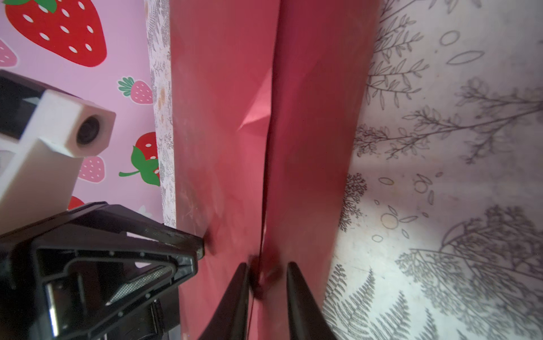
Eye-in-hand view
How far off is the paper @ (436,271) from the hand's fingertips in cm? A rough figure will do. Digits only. 9
